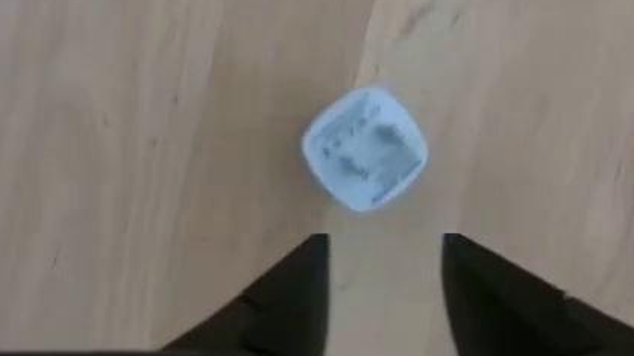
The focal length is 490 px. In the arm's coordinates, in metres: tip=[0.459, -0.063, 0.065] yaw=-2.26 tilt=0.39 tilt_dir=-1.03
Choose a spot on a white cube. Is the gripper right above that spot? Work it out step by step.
White cube: pixel (366, 150)
Spot straight below the gripper: (349, 227)
Gap right in the image: about 0.000 m
Gap up in the image: about 0.023 m
Image right, in the arm's axes = (cos(yaw), sin(yaw)) = (cos(-2.26), sin(-2.26)) = (-0.636, -0.772)
Image up, in the arm's axes = (-sin(yaw), cos(yaw)) = (0.772, -0.636)
Move = gap right * image right + gap up * image up = 0.000 * (-0.636, -0.772) + 0.023 * (0.772, -0.636) = (0.018, -0.015) m
New position = tip + move = (0.459, -0.063) + (0.018, -0.015) = (0.477, -0.078) m
Distance to move = sqrt(0.018^2 + (-0.015)^2) = 0.023 m
Lined up (within 0.02 m)? 0.023 >= 0.02, so no
